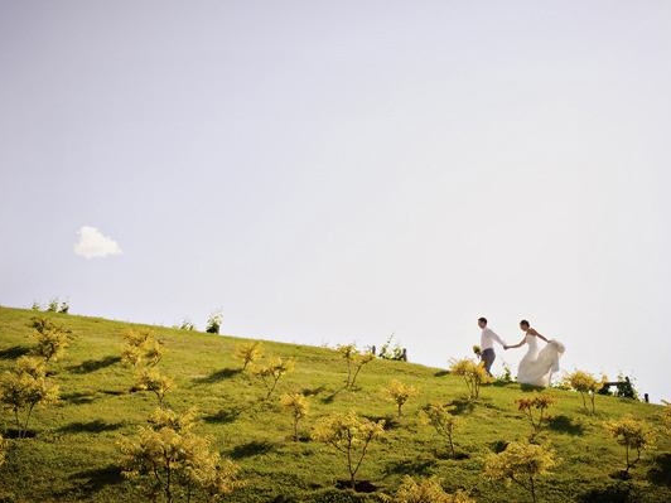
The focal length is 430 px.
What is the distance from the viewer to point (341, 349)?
26296mm

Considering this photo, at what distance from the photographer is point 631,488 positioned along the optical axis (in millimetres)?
14101

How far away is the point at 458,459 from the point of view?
53.0ft

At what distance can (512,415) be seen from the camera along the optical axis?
21332 millimetres

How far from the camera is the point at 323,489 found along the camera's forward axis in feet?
44.2

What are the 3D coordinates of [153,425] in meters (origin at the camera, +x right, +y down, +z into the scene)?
(-6.74, 6.46, 15.66)

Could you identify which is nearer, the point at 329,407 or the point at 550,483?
the point at 550,483

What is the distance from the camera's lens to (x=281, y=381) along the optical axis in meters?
25.0

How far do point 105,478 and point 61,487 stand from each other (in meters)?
1.21

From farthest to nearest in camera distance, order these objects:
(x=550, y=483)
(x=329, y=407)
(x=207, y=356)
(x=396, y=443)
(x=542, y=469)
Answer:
(x=207, y=356), (x=329, y=407), (x=396, y=443), (x=550, y=483), (x=542, y=469)

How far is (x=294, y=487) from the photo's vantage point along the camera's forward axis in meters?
13.7

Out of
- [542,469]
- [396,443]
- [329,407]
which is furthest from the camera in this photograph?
[329,407]

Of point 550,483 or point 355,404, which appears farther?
point 355,404

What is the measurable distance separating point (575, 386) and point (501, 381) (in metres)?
6.00

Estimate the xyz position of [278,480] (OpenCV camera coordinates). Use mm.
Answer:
(-1900, 7606, 14047)

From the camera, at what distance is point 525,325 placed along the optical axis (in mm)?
28131

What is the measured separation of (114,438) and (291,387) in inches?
393

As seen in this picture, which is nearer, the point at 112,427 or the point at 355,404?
the point at 112,427

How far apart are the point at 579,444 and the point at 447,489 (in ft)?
26.0

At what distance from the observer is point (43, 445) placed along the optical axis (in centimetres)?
1510

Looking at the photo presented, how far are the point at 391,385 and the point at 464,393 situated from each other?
7612 millimetres

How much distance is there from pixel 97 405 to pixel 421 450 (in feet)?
47.2

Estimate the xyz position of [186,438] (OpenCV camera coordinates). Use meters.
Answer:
(-4.15, 5.19, 11.75)
